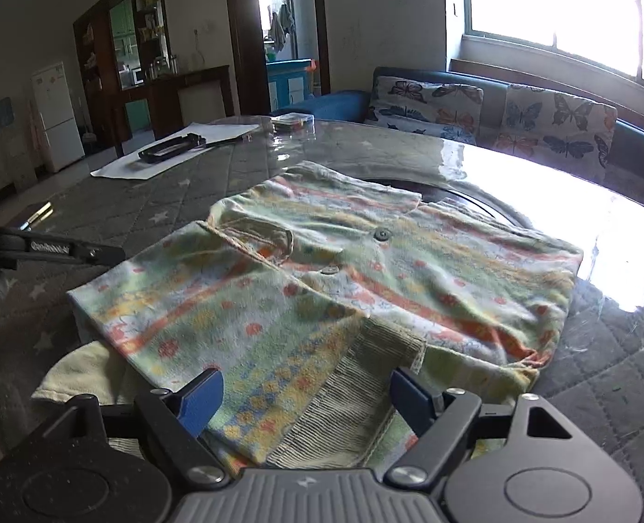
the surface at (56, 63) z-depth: 2.876 metres
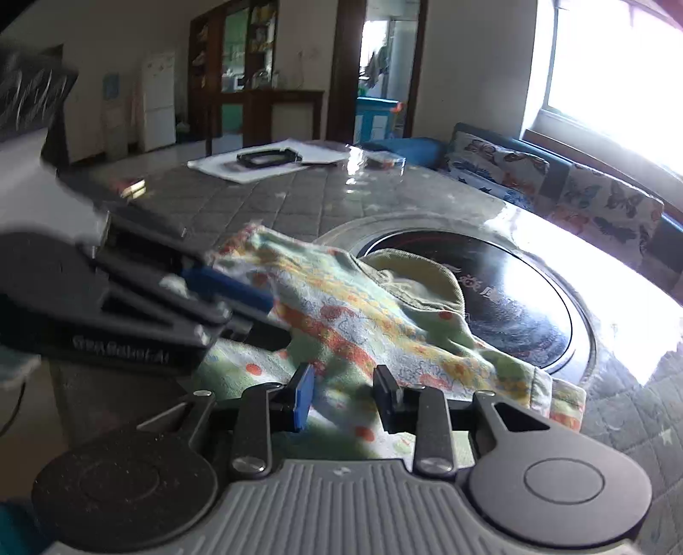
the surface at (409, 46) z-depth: 3.136 metres
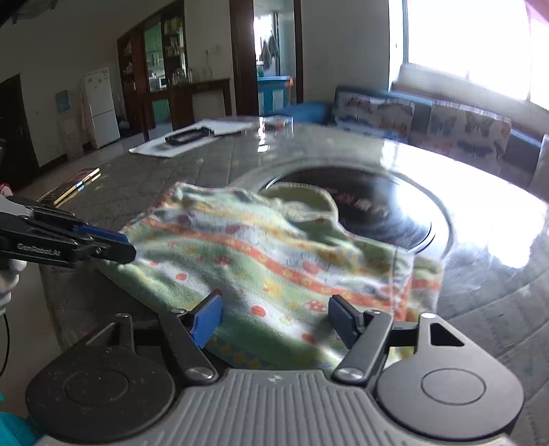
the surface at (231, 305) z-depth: 0.160 metres
